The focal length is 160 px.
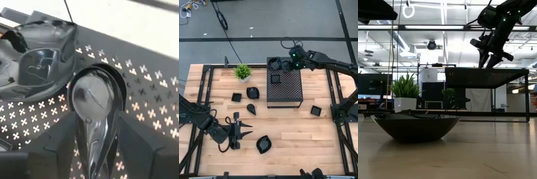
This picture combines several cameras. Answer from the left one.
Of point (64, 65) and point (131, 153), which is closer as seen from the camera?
point (131, 153)

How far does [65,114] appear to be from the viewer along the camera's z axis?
166 millimetres

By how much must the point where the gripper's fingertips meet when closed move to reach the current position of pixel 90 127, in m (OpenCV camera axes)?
(-0.005, 0.010, 0.014)

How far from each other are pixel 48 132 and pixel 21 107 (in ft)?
0.381

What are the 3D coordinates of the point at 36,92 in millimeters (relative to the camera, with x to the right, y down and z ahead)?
(-50, 3, 152)

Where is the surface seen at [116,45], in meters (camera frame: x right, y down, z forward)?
(0.029, -0.050, 0.182)

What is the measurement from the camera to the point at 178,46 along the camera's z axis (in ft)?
3.934

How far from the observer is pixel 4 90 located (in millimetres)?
151

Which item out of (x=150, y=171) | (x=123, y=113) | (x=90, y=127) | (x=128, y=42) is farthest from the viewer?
(x=128, y=42)

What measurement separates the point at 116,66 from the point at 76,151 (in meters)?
0.095

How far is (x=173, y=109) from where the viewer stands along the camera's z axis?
156mm

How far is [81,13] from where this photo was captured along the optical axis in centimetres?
137.6

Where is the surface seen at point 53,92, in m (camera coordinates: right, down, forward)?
(-0.035, 0.003, 0.157)

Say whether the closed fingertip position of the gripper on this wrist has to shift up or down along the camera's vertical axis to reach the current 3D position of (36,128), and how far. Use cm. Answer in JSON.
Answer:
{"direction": "down", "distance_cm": 2.1}

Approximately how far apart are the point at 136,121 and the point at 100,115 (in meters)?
0.041

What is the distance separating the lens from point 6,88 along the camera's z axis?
151mm

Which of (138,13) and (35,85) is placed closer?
(35,85)

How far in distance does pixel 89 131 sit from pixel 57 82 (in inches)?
2.28

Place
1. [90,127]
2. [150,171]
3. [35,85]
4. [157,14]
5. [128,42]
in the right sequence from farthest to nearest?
[157,14]
[128,42]
[35,85]
[90,127]
[150,171]

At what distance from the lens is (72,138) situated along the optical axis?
8.5cm

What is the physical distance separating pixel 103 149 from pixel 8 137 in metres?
0.105

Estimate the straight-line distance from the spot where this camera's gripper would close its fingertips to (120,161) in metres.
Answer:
0.063

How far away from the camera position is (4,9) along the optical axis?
0.857 m

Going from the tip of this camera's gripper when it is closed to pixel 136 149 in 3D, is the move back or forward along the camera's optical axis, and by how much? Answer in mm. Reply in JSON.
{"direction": "back", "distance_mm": 32}

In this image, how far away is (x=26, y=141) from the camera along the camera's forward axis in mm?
161

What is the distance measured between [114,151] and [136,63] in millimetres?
92

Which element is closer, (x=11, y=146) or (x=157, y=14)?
(x=11, y=146)
